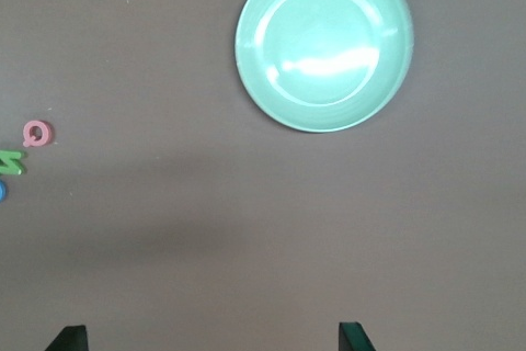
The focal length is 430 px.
Which way is the pale green plate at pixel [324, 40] from the gripper, left or right?
Right

How much up-down offset separates the pale green plate from the TCP's approach line in the tool frame? Measure in inches. No need to be exact.
Up 7 inches

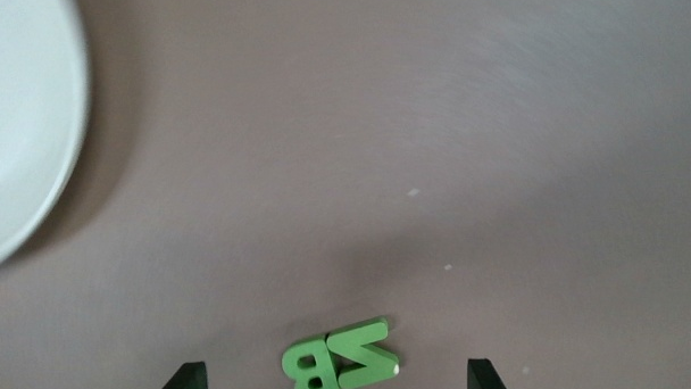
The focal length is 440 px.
Which way is the green letter at pixel [377, 365] from the gripper, left or right?
Right

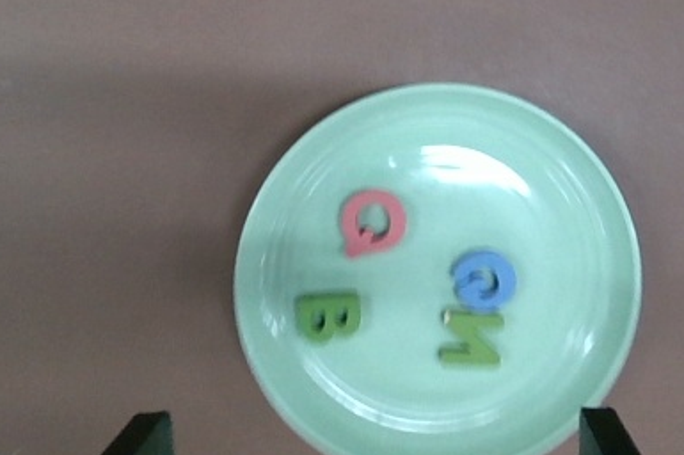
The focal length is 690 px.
Which way is the pale green plate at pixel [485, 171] from the gripper, left or right?
Right

